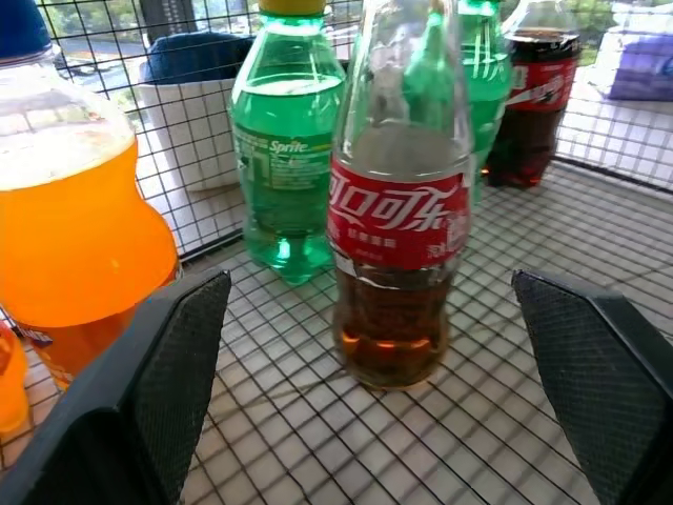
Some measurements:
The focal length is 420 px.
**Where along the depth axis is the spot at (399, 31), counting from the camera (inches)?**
4.9 inches

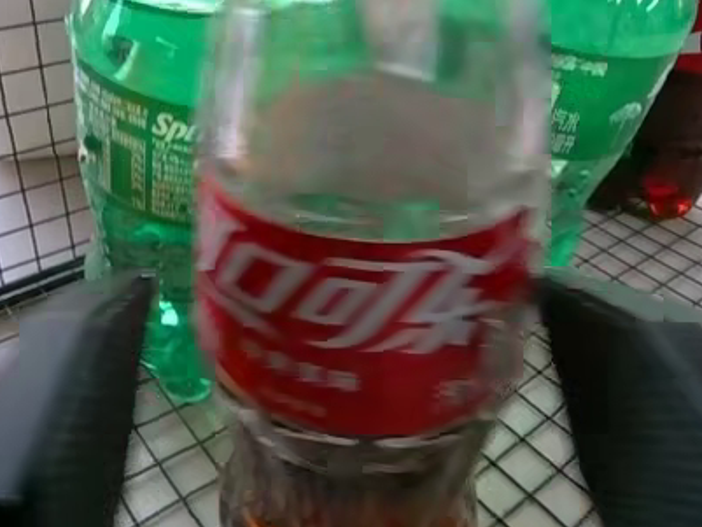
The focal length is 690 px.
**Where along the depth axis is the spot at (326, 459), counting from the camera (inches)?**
3.8 inches

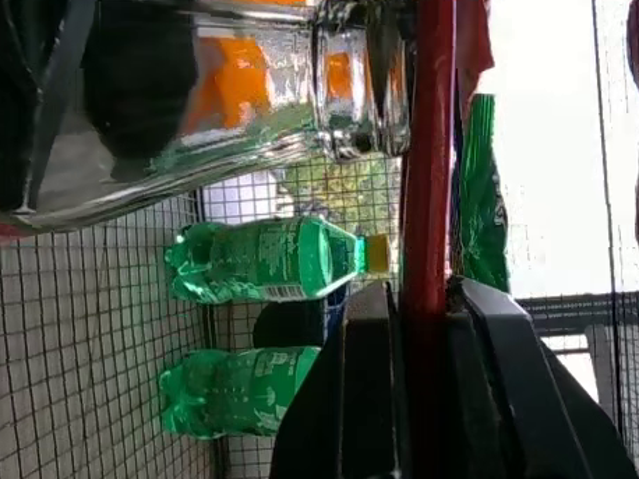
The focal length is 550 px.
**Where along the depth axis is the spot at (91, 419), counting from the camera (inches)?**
11.4 inches

